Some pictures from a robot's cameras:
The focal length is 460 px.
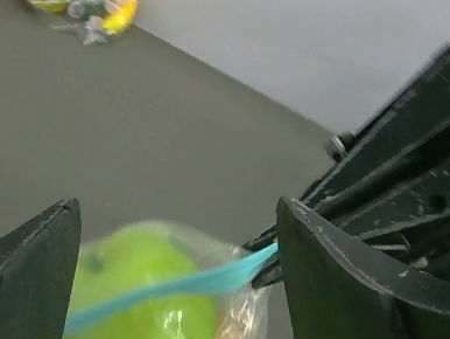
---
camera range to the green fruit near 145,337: 18.5 centimetres.
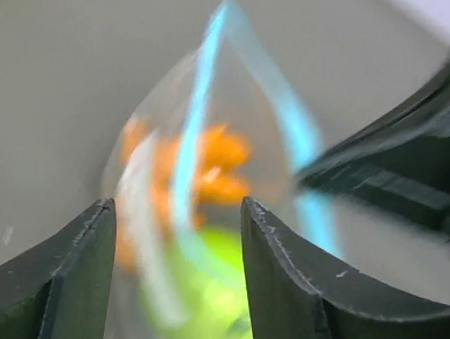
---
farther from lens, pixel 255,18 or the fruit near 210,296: Pixel 255,18.
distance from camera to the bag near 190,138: 24.8 centimetres.
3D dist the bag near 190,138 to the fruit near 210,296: 9.0 centimetres.
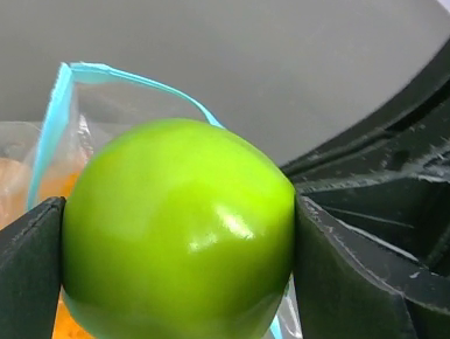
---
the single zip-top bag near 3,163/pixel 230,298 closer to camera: Pixel 230,298.
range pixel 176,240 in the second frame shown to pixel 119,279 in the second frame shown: 11.3 centimetres.
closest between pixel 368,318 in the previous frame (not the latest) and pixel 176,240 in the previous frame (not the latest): Pixel 368,318 in the previous frame (not the latest).
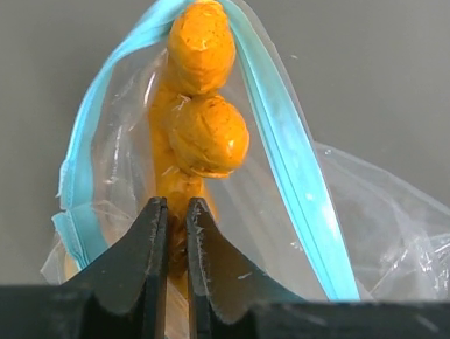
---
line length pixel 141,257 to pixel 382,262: 20.9 centimetres.
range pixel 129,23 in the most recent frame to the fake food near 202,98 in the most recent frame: 12.4 centimetres.
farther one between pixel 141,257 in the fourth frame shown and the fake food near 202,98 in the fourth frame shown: The fake food near 202,98 in the fourth frame shown.
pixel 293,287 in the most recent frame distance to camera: 25.8 centimetres.
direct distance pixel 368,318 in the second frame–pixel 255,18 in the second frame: 48.6 centimetres.
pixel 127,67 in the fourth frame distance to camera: 14.9 centimetres.
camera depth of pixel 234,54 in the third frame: 36.3 centimetres.
